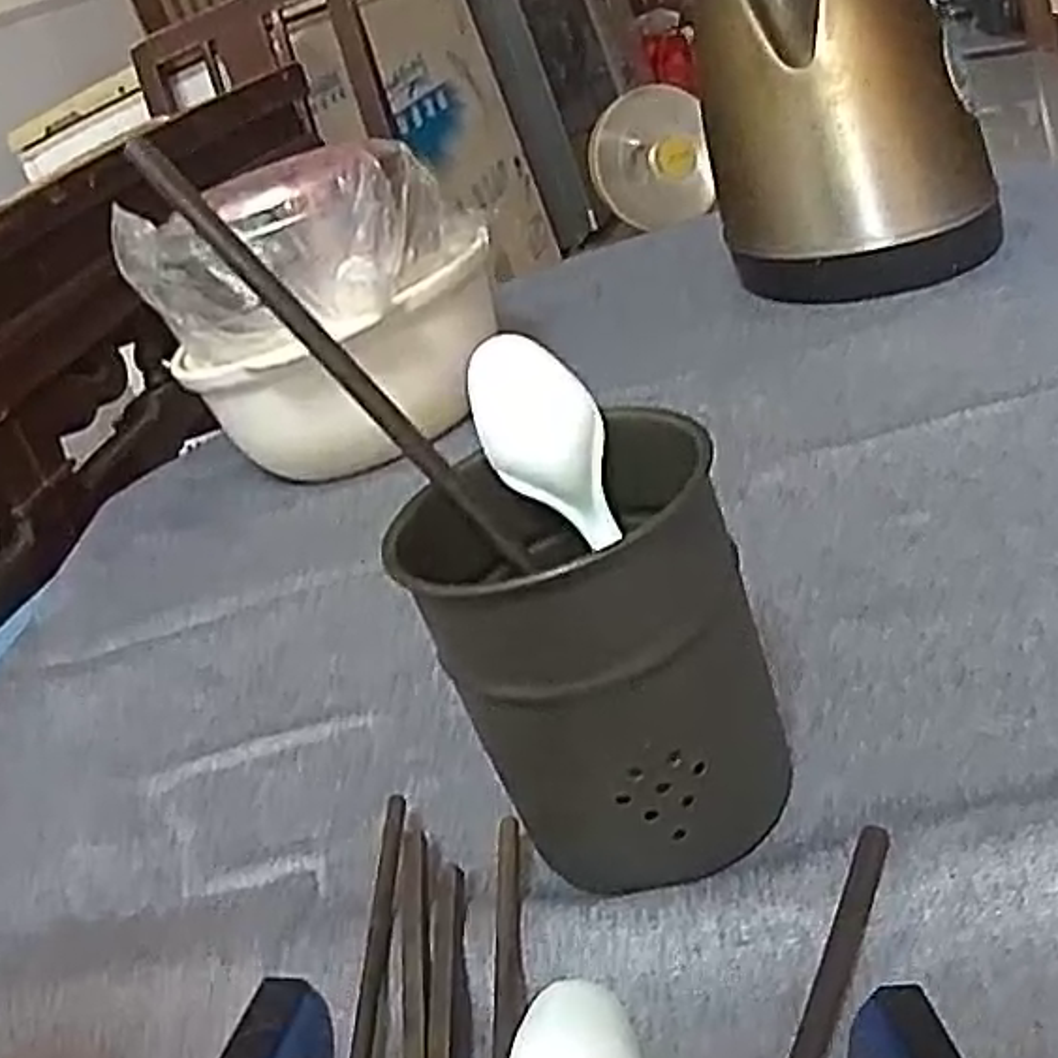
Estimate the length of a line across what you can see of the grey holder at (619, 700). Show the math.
Physical size ≈ 7.0 cm
Edge pixels: (472, 722), (748, 603)
Size in pixels = sqrt((748 - 472)^2 + (722 - 603)^2) = 301 px
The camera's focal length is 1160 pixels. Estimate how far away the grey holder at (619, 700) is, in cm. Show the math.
Distance from the camera = focal length * physical size / size in pixels = 1160 * 7.0 / 301 = 27.0 cm
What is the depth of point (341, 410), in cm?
53.9
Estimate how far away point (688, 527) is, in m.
0.244
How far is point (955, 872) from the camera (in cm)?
25.9
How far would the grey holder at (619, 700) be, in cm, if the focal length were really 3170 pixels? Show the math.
Distance from the camera = focal length * physical size / size in pixels = 3170 * 7.0 / 301 = 73.7 cm
